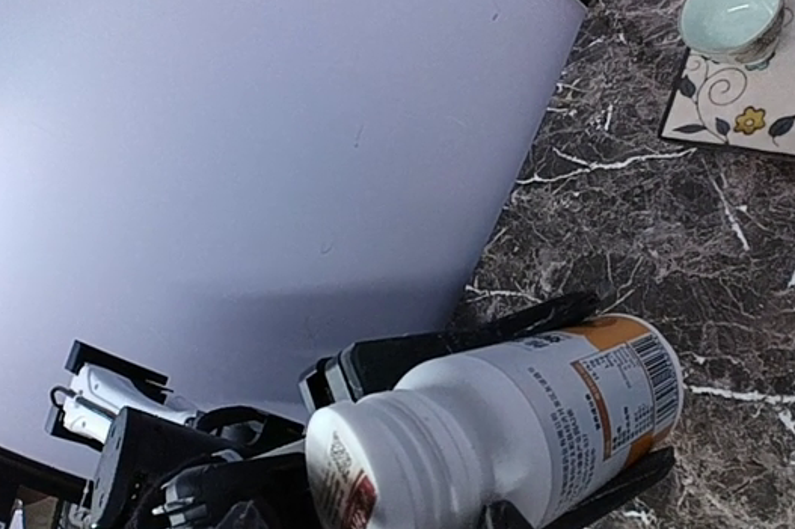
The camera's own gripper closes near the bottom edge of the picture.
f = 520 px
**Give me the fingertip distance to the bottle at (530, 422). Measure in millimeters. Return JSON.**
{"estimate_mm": 39}

